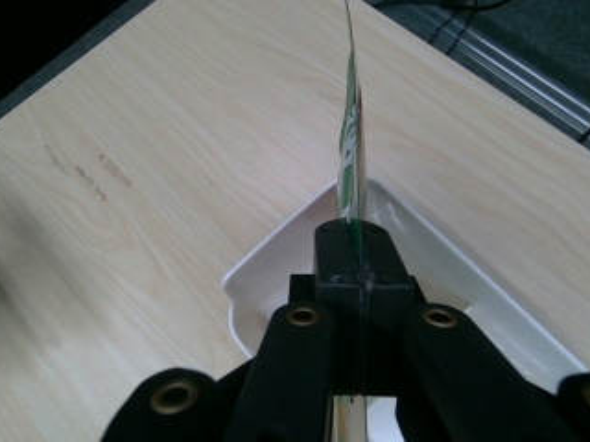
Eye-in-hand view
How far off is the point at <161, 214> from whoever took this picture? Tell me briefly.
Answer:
Relative to the camera, the point at <161, 214> sits at a depth of 375 mm.
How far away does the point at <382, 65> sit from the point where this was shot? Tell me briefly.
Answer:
Seen from the camera, the point at <382, 65> lies at a depth of 405 mm.
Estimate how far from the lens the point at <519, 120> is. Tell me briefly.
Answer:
Seen from the camera, the point at <519, 120> lies at a depth of 369 mm.
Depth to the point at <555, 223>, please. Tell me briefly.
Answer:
Measured from the camera, the point at <555, 223> is 334 mm away.
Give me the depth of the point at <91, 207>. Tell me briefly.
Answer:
The point at <91, 207> appears at a camera distance of 386 mm.
